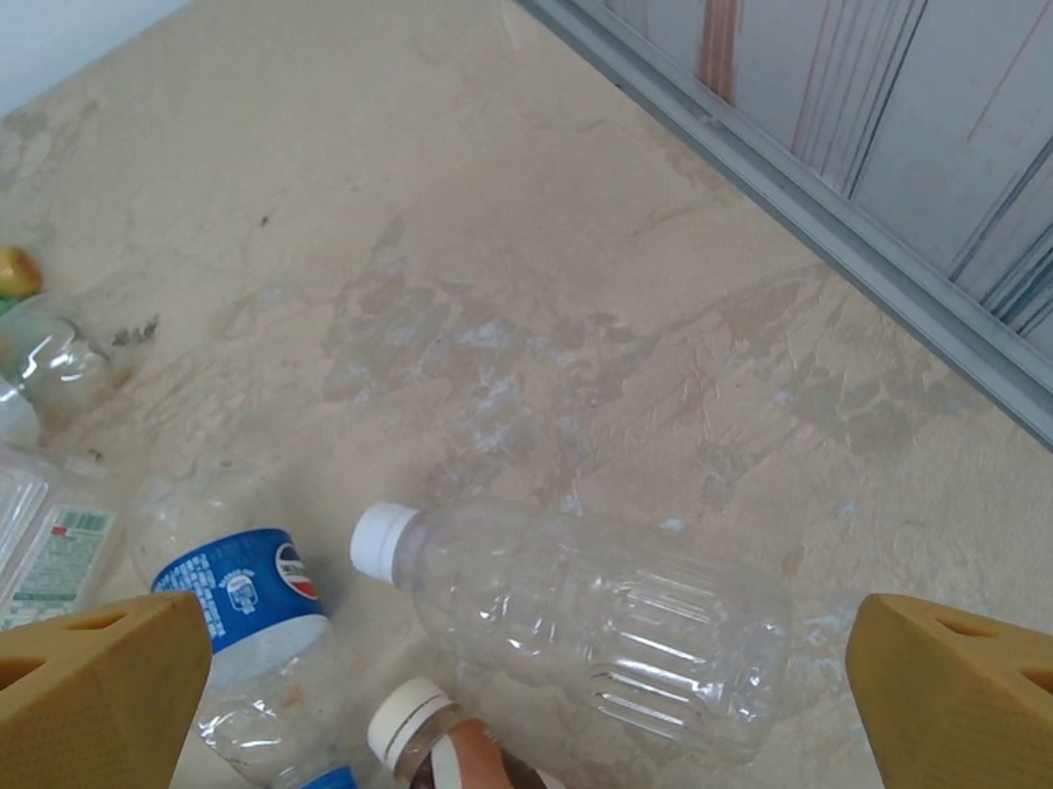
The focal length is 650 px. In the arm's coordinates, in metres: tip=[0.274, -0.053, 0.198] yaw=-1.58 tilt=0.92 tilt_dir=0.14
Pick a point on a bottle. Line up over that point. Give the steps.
Bottle: pixel (670, 641)
Going straight down, the gripper lands at: (607, 664)
Gap right in the picture ≈ 0.021 m
Gap up in the picture ≈ 0.006 m
Picture right, in the arm's axes = (cos(yaw), sin(yaw)) = (cos(-1.58), sin(-1.58)) = (-0.009, -1.000)
Picture up, in the arm's axes = (-sin(yaw), cos(yaw)) = (1.000, -0.009)
Move = gap right · picture right + gap up · picture up = 0.021 · (-0.009, -1.000) + 0.006 · (1.000, -0.009) = (0.006, -0.021) m
Target = tip + move = (0.274, -0.053) + (0.006, -0.021) = (0.280, -0.074) m
Length of the move = √(0.006² + (-0.021)²) = 0.022 m
Lined up to begin with (within 0.02 m)? 0.022 ≥ 0.02, so no
